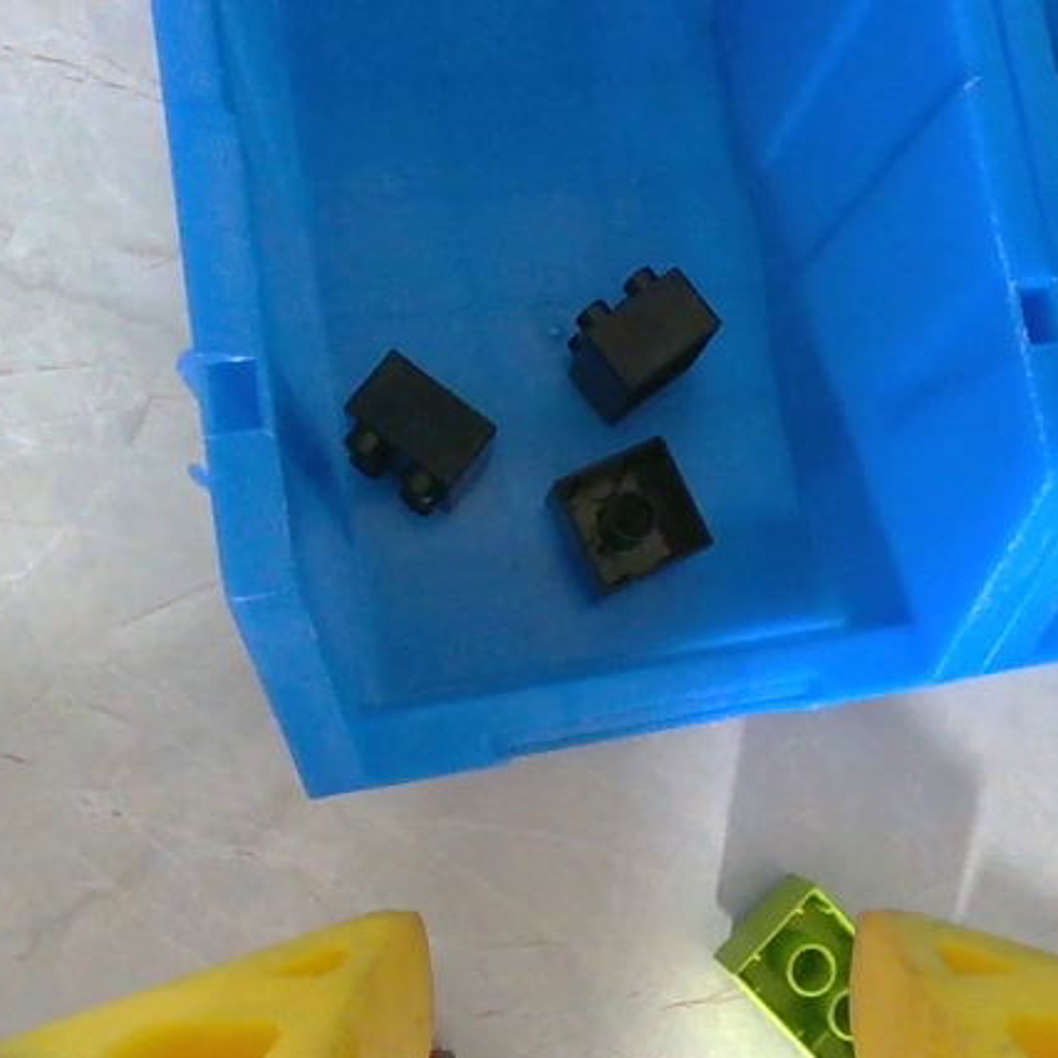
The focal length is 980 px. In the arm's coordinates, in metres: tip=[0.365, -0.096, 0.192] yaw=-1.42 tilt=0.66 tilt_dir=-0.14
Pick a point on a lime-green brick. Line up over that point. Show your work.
Lime-green brick: at (786, 952)
Going straight down, the gripper lands at: (497, 839)
Error right in the image ≈ 0.072 m
Error up in the image ≈ -0.029 m
Image right, in the arm's axes = (cos(yaw), sin(yaw)) = (cos(-1.42), sin(-1.42)) = (0.150, -0.989)
Image up, in the arm's axes = (-sin(yaw), cos(yaw)) = (0.989, 0.150)
Move = error right × image right + error up × image up = 0.072 × (0.150, -0.989) + (-0.029) × (0.989, 0.150) = (-0.018, -0.076) m
Goal = tip + move = (0.365, -0.096) + (-0.018, -0.076) = (0.347, -0.172) m
Length of the move = √((-0.018)² + (-0.076)²) = 0.078 m
Lined up already (within 0.02 m)? 0.078 ≥ 0.02, so no
